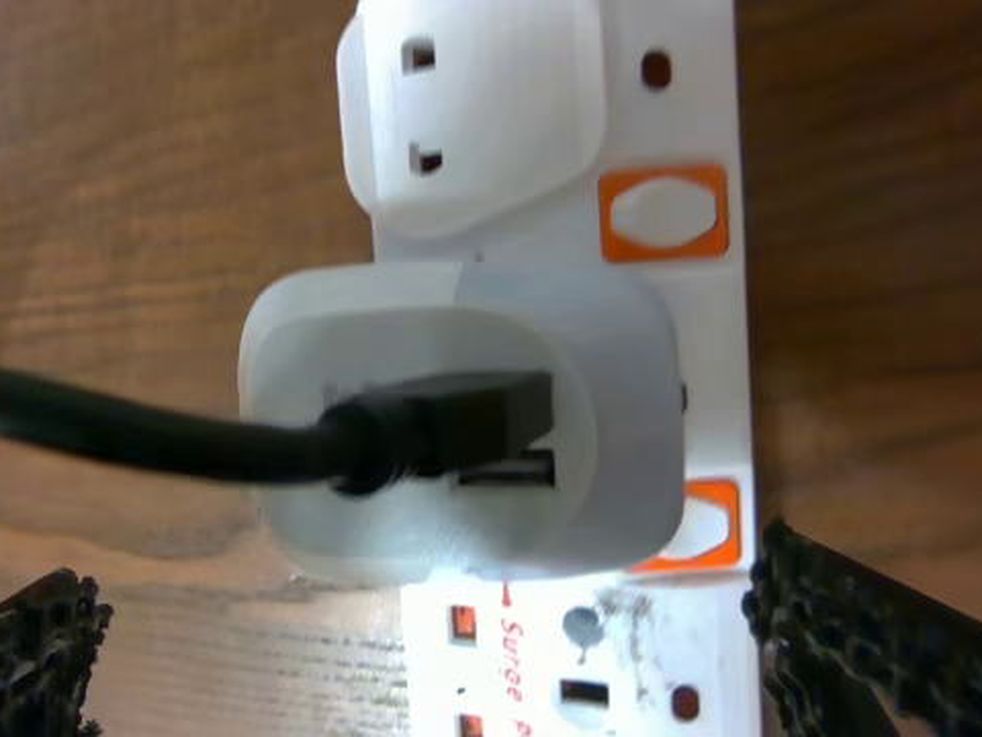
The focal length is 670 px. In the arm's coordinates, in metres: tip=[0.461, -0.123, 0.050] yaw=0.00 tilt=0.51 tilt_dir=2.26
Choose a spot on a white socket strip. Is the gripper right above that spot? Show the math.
White socket strip: at (573, 91)
Where the gripper would land: (400, 603)
Gap right in the image ≈ 0.021 m
Gap up in the image ≈ 0.079 m
Image right, in the arm's axes = (cos(yaw), sin(yaw)) = (cos(0.00), sin(0.00)) = (1.000, 0.000)
Image up, in the arm's axes = (-sin(yaw), cos(yaw)) = (0.000, 1.000)
Move = gap right × image right + gap up × image up = 0.021 × (1.000, 0.000) + 0.079 × (0.000, 1.000) = (0.021, 0.079) m
Target = tip + move = (0.461, -0.123) + (0.021, 0.079) = (0.482, -0.044) m
Distance to move = √(0.021² + 0.079²) = 0.082 m
Lined up (within 0.02 m)? 0.082 ≥ 0.02, so no
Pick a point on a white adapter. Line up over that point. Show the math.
White adapter: at (354, 328)
Where the gripper would land: (400, 603)
Gap right in the image ≈ -0.006 m
Gap up in the image ≈ 0.040 m
Image right, in the arm's axes = (cos(yaw), sin(yaw)) = (cos(0.00), sin(0.00)) = (1.000, 0.000)
Image up, in the arm's axes = (-sin(yaw), cos(yaw)) = (0.000, 1.000)
Move = gap right × image right + gap up × image up = -0.006 × (1.000, 0.000) + 0.040 × (0.000, 1.000) = (-0.006, 0.040) m
Target = tip + move = (0.461, -0.123) + (-0.006, 0.040) = (0.455, -0.083) m
Distance to move = √((-0.006)² + 0.040²) = 0.040 m
Lined up before moving (within 0.02 m)? 0.040 ≥ 0.02, so no
